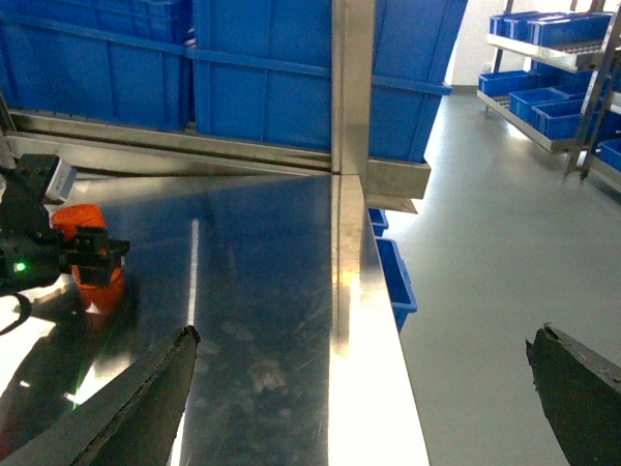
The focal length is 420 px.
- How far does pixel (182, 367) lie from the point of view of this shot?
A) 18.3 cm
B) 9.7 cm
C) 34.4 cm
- B
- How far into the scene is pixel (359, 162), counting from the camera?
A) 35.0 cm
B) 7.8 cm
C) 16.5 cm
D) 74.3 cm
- D
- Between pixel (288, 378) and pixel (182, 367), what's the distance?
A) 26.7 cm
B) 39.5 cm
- A
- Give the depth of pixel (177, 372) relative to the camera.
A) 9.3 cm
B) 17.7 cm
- A
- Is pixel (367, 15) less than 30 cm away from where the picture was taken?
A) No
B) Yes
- A
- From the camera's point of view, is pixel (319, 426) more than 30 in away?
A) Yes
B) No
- B
